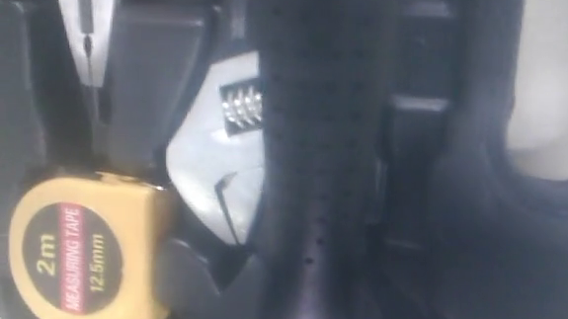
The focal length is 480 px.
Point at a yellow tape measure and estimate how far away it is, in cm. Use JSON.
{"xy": [84, 256], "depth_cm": 16.6}
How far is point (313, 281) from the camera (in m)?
0.10
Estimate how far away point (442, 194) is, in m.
0.13
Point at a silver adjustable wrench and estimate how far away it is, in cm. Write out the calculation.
Pixel: (212, 166)
Edges: (215, 63), (215, 235)
Span in pixels = 235 - 63 = 172 px
Real span ≈ 5.4 cm
Distance = focal length × real span / span in pixels = 480 × 5.4 / 172 = 15.1 cm
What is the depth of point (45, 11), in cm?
15.9
